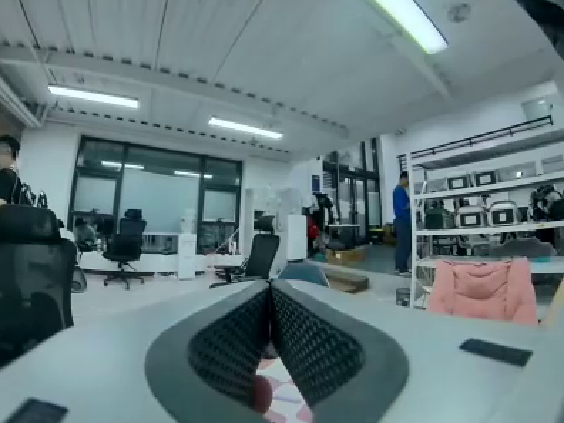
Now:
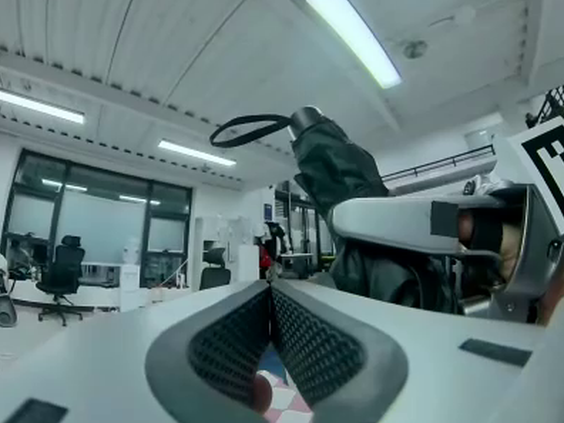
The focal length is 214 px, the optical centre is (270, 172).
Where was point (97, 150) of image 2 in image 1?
[151, 130]
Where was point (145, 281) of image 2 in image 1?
[201, 248]
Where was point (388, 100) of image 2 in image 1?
[436, 66]
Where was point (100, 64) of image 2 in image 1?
[147, 52]
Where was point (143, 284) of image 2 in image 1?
[198, 250]
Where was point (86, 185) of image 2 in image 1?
[143, 164]
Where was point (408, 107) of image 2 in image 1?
[458, 73]
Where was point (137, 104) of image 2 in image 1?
[186, 85]
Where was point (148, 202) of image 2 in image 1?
[202, 176]
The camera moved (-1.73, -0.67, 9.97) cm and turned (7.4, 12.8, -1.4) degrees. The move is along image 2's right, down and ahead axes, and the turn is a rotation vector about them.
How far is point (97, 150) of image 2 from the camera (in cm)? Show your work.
Same point in image 1: (151, 130)
Lens distortion: too large to triangulate
Depth ~ 339.3 cm
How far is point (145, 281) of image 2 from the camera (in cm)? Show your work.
Same point in image 1: (201, 248)
Lens distortion: too large to triangulate
Depth ~ 362.6 cm
